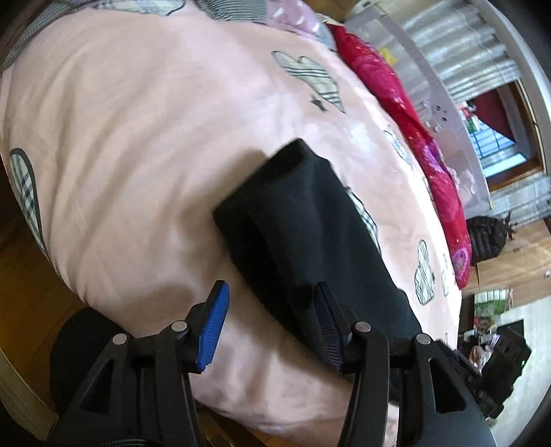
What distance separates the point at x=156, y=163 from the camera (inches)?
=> 5.9 in, roughly.
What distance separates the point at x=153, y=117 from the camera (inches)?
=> 6.0 in, roughly.
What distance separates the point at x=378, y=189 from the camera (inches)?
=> 15.5 in, roughly.
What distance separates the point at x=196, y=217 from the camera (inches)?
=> 6.4 in, roughly.
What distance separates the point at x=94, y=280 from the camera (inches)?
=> 4.1 in, roughly.
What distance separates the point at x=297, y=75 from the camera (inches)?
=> 13.3 in, roughly.
